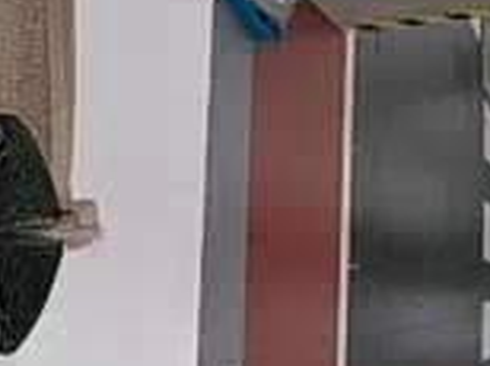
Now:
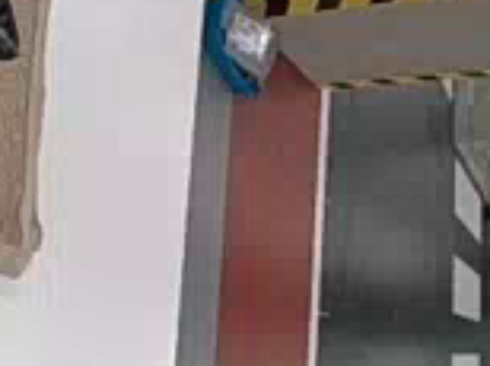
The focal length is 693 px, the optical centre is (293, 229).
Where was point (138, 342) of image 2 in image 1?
[151, 330]
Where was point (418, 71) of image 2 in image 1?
[447, 10]
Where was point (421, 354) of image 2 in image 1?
[452, 303]
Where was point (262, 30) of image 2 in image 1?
out of view
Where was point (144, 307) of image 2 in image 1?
[158, 288]
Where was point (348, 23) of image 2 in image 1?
out of view
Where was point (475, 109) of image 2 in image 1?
out of view
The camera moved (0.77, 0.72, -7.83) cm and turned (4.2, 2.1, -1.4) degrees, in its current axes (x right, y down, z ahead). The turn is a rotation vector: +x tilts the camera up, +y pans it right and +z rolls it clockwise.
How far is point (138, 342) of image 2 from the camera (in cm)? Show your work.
Same point in image 1: (151, 330)
Lens distortion: small
With the camera's turn undone = (151, 330) rotated by (-4.2, -2.1, 1.4) degrees = (119, 380)
Shift in y = 380 − 342 = 38 px
Pixels from centre = 380 − 229 = 151 px
Depth = (focal length × move down − pixels from centre × move ahead) / shift = (693 × 0.72 − 151 × (-7.83)) / 38 = (498.96 − (-1182.33)) / 38 = 1681.29 / 38 = 44.2 cm
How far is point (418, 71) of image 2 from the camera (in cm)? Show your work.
Same point in image 1: (447, 10)
Lens distortion: small
With the camera's turn undone = (447, 10) rotated by (-4.2, -2.1, 1.4) degrees = (422, 69)
Shift in x = 422 − 418 = 4 px, too small to triangulate
Depth by eye ≈ 280.9 cm
